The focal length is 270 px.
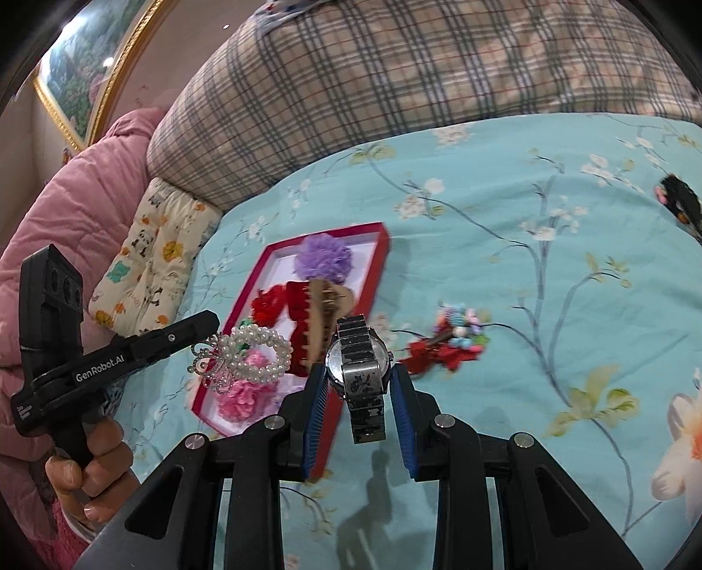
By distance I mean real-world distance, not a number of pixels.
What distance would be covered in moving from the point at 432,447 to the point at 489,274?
8.28 inches

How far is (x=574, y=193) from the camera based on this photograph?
0.20m

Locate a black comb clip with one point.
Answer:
(680, 202)

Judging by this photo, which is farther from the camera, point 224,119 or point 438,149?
point 224,119

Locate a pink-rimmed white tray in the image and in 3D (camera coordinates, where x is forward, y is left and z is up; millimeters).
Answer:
[382, 250], at (312, -31, 59)

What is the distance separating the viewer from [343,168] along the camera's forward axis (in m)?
0.42

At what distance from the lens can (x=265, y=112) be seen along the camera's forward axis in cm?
39.9

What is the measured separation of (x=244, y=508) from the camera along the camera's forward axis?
1.75 inches

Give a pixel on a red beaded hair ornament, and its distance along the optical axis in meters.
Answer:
(448, 347), 0.220 meters

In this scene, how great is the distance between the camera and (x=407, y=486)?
0.16 meters

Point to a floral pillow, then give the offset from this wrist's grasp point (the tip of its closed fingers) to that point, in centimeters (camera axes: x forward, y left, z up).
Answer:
(149, 259), offset (43.9, 55.4, 14.9)

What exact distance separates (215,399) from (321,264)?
0.24 meters

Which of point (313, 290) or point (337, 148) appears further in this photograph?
point (337, 148)

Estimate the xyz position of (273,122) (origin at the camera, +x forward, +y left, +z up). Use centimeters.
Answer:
(41.9, 15.6, 34.1)

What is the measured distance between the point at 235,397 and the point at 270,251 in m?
0.25

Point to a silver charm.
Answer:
(212, 363)

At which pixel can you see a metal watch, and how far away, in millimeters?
[360, 368], 114 millimeters

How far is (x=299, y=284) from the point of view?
33.6 centimetres

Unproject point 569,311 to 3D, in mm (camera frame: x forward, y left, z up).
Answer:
(166, -170, -9)

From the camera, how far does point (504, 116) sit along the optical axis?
312 millimetres

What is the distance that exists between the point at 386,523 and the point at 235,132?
2.118 ft

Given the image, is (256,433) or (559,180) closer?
(256,433)

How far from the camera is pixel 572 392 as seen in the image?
13.5 centimetres
